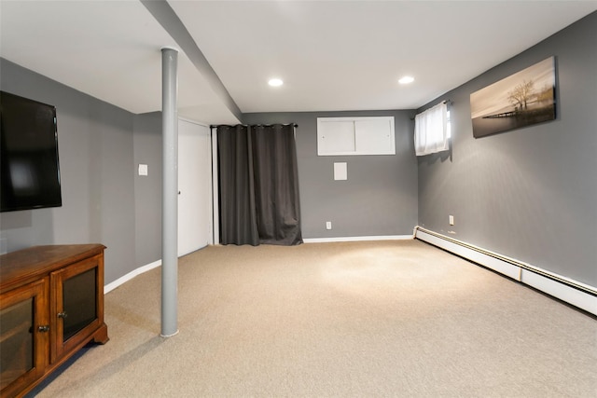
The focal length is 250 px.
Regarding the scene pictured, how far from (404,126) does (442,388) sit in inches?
164

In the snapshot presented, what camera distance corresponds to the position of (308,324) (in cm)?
187

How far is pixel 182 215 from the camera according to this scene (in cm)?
378

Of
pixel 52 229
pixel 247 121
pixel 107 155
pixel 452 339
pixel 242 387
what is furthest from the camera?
pixel 247 121

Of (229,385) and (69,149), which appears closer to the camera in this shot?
(229,385)

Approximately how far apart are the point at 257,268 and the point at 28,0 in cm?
279

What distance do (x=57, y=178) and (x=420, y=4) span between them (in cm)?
281

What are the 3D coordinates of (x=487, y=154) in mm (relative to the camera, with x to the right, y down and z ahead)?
(2271, -538, 3016)

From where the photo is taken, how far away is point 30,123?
1.54 meters

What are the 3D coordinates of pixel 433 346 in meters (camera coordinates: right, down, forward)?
(0.86, 0.94, 1.59)

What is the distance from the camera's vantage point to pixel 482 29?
2.10 metres

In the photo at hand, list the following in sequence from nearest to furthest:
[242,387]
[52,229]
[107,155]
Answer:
[242,387], [52,229], [107,155]

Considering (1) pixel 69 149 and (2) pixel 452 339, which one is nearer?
(2) pixel 452 339

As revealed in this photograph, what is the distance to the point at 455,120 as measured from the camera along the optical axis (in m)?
3.54

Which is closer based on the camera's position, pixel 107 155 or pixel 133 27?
pixel 133 27

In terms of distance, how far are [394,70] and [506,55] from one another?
108 centimetres

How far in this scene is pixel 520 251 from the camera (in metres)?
2.63

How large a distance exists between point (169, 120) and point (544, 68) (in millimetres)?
3225

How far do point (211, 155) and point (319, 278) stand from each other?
2.84 m

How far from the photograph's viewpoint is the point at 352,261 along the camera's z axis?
11.1 ft

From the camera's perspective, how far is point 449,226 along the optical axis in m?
3.77

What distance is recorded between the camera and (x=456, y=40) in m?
2.26

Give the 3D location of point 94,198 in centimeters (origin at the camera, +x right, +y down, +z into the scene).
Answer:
(-197, -1, 242)
